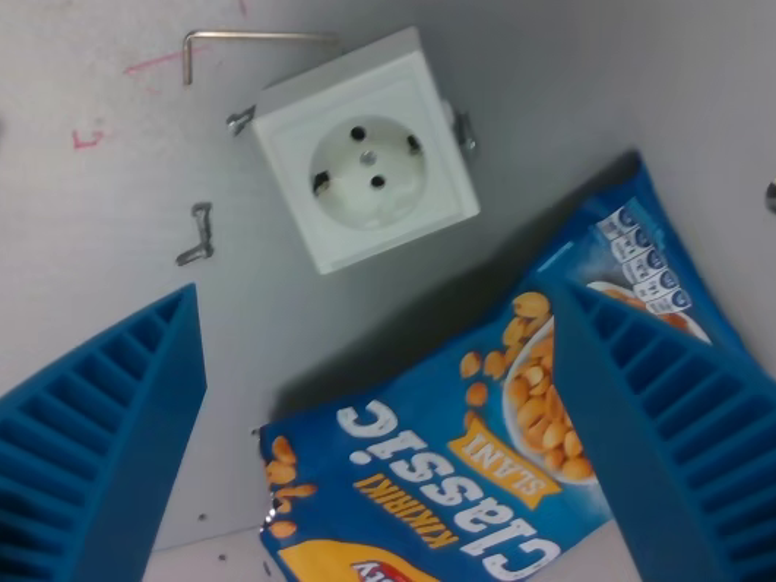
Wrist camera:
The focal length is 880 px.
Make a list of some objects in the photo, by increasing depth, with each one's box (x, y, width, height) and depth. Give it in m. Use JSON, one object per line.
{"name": "white power socket", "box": [253, 28, 226, 245], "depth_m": 0.316}
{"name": "small metal screw", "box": [227, 105, 29, 31], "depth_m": 0.346}
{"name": "small metal screw", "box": [453, 111, 25, 45], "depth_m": 0.348}
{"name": "blue peanut bag", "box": [260, 170, 485, 412], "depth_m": 0.357}
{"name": "small metal screw", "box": [191, 203, 21, 51], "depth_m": 0.360}

